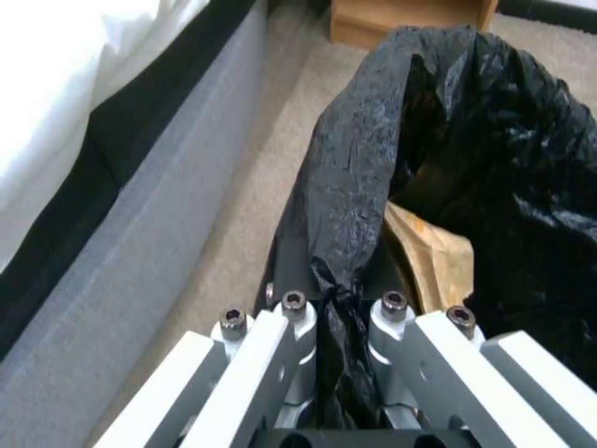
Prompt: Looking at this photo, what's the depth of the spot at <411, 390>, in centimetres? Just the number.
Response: 8.4

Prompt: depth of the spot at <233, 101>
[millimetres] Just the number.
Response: 595

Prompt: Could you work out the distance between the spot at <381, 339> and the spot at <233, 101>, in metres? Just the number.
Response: 0.569

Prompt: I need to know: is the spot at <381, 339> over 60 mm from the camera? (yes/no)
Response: Yes

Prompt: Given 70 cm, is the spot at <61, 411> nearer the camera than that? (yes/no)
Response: Yes

